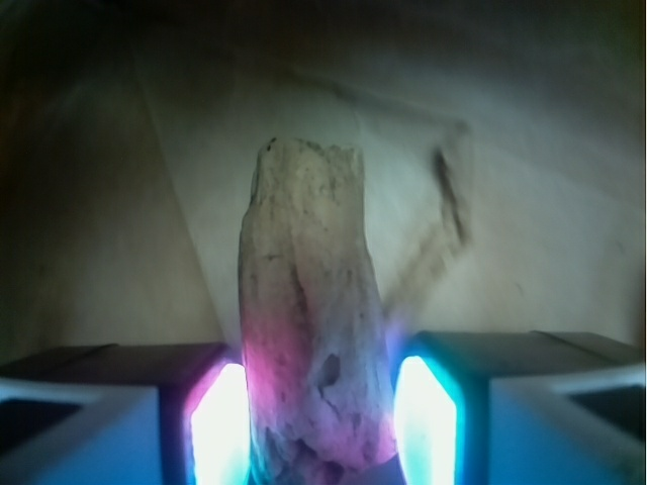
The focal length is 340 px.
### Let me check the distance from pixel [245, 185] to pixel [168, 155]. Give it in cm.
It comes to 1.8 centimetres.

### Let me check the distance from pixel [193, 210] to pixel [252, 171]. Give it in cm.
It comes to 1.5 centimetres.

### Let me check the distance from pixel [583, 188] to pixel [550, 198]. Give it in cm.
It comes to 0.8 centimetres.

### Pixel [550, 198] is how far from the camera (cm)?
Its depth is about 6.7 centimetres.

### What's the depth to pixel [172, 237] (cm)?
It's 6.9 centimetres away.

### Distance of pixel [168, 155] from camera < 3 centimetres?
No

